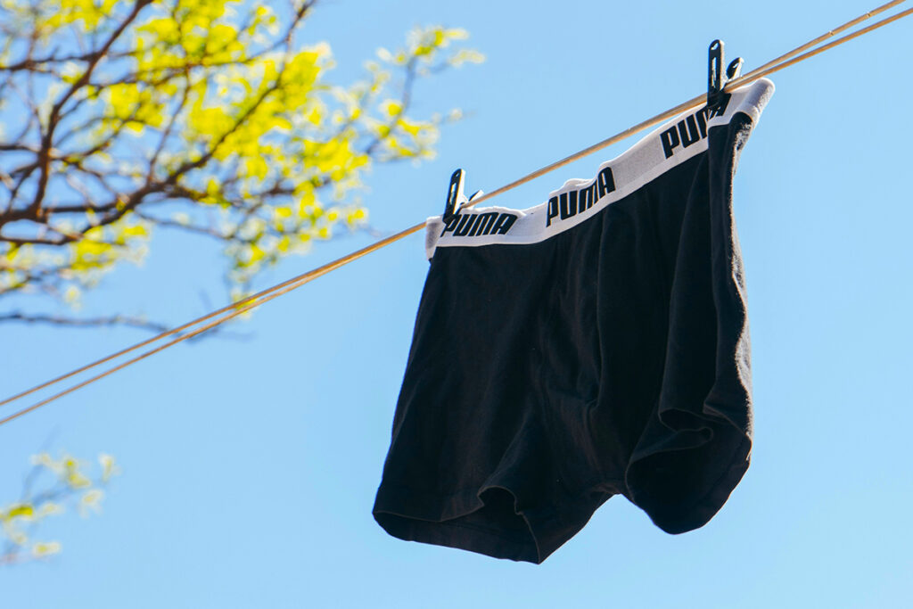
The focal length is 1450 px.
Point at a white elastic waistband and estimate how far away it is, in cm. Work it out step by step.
Location: (597, 188)
Edge pixels: (430, 257), (772, 92)
Size in pixels = sqrt((772 - 430)^2 + (257 - 92)^2) = 380 px
Real size ≈ 34.3 cm
Distance = focal length * real size / size in pixels = 1450 * 34.3 / 380 = 130.9 cm
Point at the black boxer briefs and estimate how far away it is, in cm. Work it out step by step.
Location: (581, 353)
Edge pixels: (443, 543), (771, 83)
Size in pixels = sqrt((771 - 443)^2 + (543 - 83)^2) = 565 px
Real size ≈ 48.5 cm
Distance = focal length * real size / size in pixels = 1450 * 48.5 / 565 = 124.5 cm
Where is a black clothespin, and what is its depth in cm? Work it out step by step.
Location: (718, 73)
Edge pixels: (712, 109), (722, 41)
Size in pixels = sqrt((722 - 712)^2 + (109 - 41)^2) = 69 px
Real size ≈ 5.6 cm
Distance = focal length * real size / size in pixels = 1450 * 5.6 / 69 = 117.7 cm
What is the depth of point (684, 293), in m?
1.140
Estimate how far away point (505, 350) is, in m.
1.328
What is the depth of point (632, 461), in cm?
113.7
